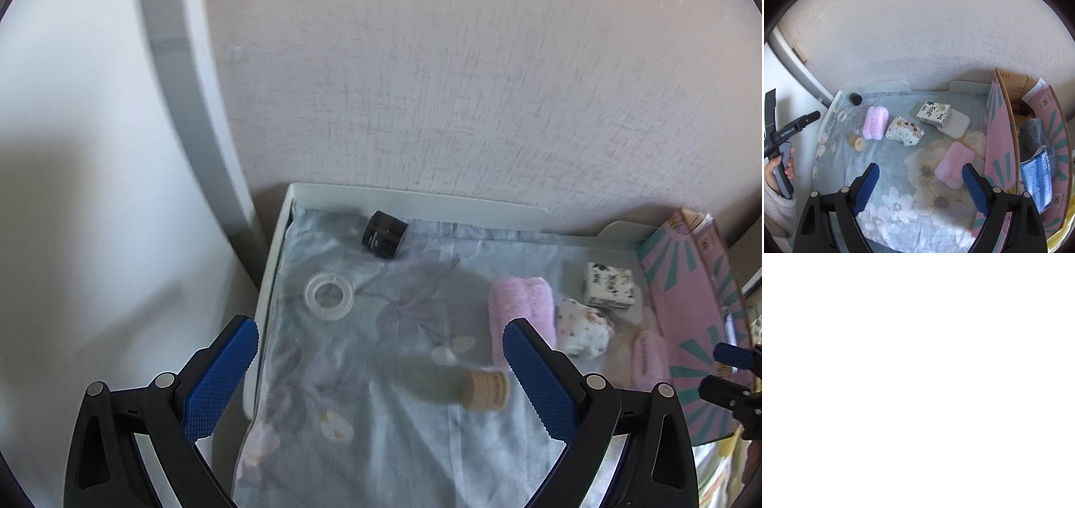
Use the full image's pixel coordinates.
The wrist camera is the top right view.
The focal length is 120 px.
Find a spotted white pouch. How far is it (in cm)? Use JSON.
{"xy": [906, 131], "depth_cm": 22.8}
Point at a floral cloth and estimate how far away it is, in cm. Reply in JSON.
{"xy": [899, 155], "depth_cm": 24.1}
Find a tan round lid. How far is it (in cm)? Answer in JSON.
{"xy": [857, 143], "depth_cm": 24.6}
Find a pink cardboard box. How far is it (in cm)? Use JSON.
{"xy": [1000, 148], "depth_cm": 14.7}
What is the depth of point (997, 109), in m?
0.17
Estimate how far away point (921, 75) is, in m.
0.26
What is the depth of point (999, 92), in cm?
15.9
